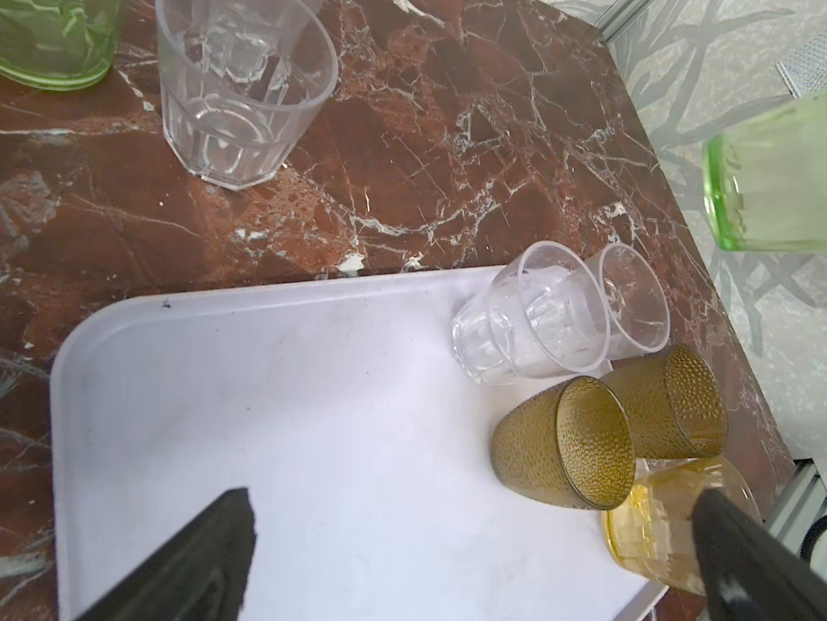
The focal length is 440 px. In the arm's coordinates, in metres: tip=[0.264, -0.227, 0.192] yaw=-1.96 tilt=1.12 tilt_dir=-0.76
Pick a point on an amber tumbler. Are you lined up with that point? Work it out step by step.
Amber tumbler: pixel (563, 451)
Spot straight below the gripper: (259, 534)
Gap right in the picture ~ 0.136 m
Gap up in the picture ~ 0.037 m
Picture right, in the arm's axes = (cos(yaw), sin(yaw)) = (cos(-1.96), sin(-1.96)) = (-0.379, -0.925)
Picture up, in the arm's axes = (-sin(yaw), cos(yaw)) = (0.925, -0.379)
Move = gap right * picture right + gap up * picture up = 0.136 * (-0.379, -0.925) + 0.037 * (0.925, -0.379) = (-0.017, -0.140) m
Goal = tip + move = (0.264, -0.227) + (-0.017, -0.140) = (0.247, -0.367) m
Length of the move = sqrt((-0.017)**2 + (-0.140)**2) = 0.141 m
Lined up (within 0.02 m)? 0.141 >= 0.02, so no
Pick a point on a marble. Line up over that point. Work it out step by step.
Marble: pixel (32, 208)
Spot straight below the gripper: (259, 534)
Gap right in the picture ~ -0.136 m
Gap up in the picture ~ 0.131 m
Picture right, in the arm's axes = (cos(yaw), sin(yaw)) = (cos(-1.96), sin(-1.96)) = (-0.379, -0.925)
Picture up, in the arm's axes = (-sin(yaw), cos(yaw)) = (0.925, -0.379)
Move = gap right * picture right + gap up * picture up = -0.136 * (-0.379, -0.925) + 0.131 * (0.925, -0.379) = (0.173, 0.076) m
Goal = tip + move = (0.264, -0.227) + (0.173, 0.076) = (0.437, -0.151) m
Length of the move = sqrt(0.173**2 + 0.076**2) = 0.189 m
Lined up before the move (within 0.02 m)? 0.189 >= 0.02, so no
